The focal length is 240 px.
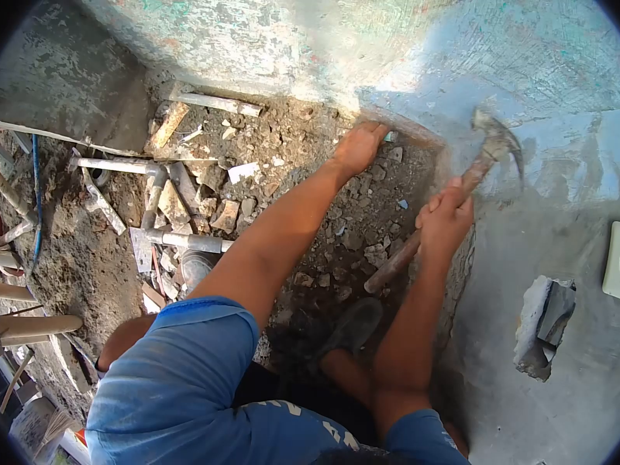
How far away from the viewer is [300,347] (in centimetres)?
55.0

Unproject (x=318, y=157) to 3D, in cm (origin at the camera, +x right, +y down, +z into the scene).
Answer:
(1.9, -17.4, 53.2)

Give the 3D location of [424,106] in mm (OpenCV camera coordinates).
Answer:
(199, -223, 341)

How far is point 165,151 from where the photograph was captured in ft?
1.733

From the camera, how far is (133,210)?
1.860ft

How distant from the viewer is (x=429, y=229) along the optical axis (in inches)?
11.12

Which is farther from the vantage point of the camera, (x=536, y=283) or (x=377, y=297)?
(x=377, y=297)

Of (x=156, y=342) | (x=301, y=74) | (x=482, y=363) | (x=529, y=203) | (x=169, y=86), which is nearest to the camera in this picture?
(x=156, y=342)

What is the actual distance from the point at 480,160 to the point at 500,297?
0.214 meters

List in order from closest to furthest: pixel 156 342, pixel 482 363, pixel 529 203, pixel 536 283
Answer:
pixel 156 342
pixel 536 283
pixel 529 203
pixel 482 363

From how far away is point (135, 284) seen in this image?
58.7 cm

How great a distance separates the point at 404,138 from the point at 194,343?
57.1cm

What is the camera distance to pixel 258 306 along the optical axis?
250 mm

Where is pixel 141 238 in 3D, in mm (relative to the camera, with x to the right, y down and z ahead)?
(-486, 13, 560)

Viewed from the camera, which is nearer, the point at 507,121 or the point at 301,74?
the point at 507,121

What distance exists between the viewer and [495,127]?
0.211 m

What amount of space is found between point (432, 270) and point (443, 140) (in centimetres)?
33.0

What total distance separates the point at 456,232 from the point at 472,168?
89 millimetres

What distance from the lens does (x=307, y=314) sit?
1.834 ft

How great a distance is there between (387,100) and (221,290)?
1.343 feet

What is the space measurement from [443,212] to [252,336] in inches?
10.38

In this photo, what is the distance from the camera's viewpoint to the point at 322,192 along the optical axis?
351 millimetres
